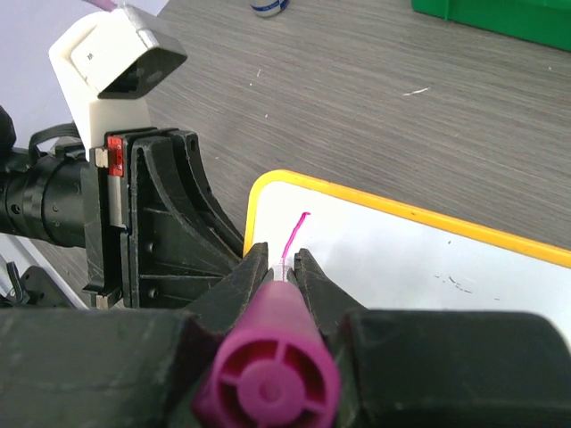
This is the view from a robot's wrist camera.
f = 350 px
Input: In terms of distance from the camera, does point column 407, row 250 exceed point column 321, row 15? (yes/no)
Output: no
Input: Point column 303, row 128 and point column 2, row 93: which is further from the camera?
Output: That's point column 2, row 93.
Input: Who's closer to the camera, point column 522, row 205 or point column 390, row 98?
Output: Point column 522, row 205 is the nearer one.
